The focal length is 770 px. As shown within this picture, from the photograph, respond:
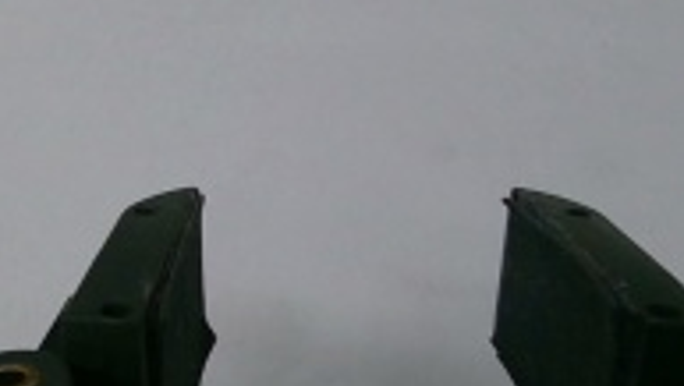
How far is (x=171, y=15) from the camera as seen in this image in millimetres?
221

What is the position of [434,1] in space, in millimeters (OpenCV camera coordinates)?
(25, -52, 216)

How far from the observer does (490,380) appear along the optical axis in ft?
0.45

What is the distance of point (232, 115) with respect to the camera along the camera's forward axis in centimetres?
19.0

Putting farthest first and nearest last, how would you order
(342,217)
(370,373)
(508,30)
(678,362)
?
1. (508,30)
2. (342,217)
3. (370,373)
4. (678,362)

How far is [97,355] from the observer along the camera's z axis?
2.71 inches

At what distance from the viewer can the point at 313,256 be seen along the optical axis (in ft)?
0.52

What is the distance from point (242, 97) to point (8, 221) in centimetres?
6.4

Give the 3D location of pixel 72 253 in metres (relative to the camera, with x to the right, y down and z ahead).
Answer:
(-0.058, 0.013, 0.163)

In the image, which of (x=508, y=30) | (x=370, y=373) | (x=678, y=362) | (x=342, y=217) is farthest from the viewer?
(x=508, y=30)

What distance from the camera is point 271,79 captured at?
19.8cm

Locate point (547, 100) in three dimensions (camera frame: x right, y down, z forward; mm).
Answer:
(48, -21, 185)

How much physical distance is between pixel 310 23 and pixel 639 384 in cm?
16.1

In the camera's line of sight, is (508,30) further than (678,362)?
Yes

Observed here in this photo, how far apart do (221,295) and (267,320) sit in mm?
12

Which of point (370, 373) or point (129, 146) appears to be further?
point (129, 146)

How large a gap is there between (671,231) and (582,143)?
0.094 ft

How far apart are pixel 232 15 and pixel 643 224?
124 mm

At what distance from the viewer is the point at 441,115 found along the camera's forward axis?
184mm

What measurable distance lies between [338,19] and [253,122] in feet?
0.15

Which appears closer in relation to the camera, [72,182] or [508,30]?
[72,182]

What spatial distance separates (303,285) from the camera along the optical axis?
0.15 metres

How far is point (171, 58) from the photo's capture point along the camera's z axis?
20.8 centimetres
